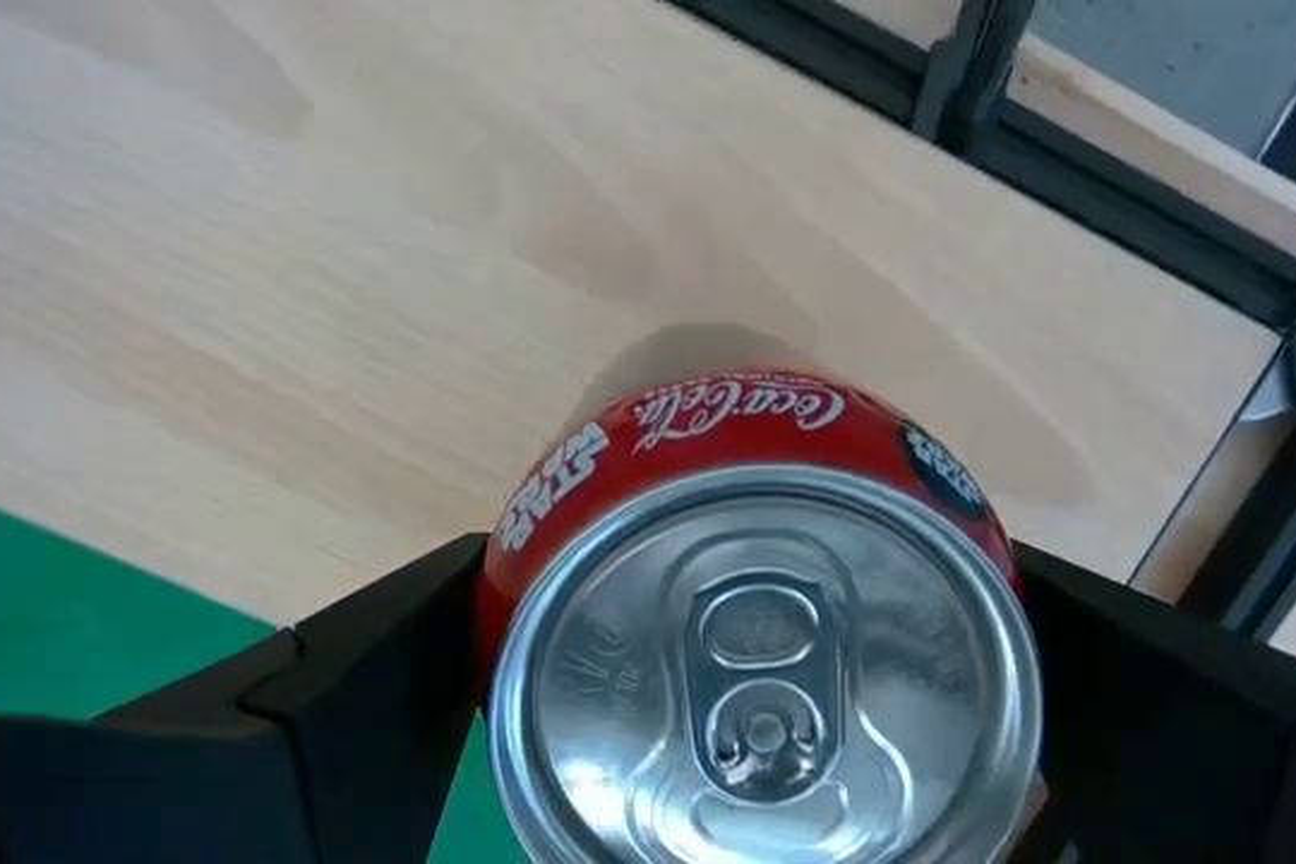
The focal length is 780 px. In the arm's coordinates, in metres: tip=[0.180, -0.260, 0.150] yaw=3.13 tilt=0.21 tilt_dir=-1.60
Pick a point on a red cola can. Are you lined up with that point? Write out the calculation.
Red cola can: pixel (757, 649)
Going straight down, the gripper lands at: (742, 569)
Error right in the image: about -0.001 m
Error up in the image: about 0.000 m
Image right, in the arm's axes = (cos(yaw), sin(yaw)) = (cos(3.13), sin(3.13)) = (-1.000, 0.012)
Image up, in the arm's axes = (-sin(yaw), cos(yaw)) = (-0.012, -1.000)
Move = error right * image right + error up * image up = -0.001 * (-1.000, 0.012) + 0.000 * (-0.012, -1.000) = (0.001, 0.000) m
Goal = tip + move = (0.180, -0.260) + (0.001, 0.000) = (0.181, -0.260) m
Length of the move = sqrt(0.001^2 + 0.000^2) = 0.001 m
Lined up (within 0.02 m)? 0.001 < 0.02, so yes
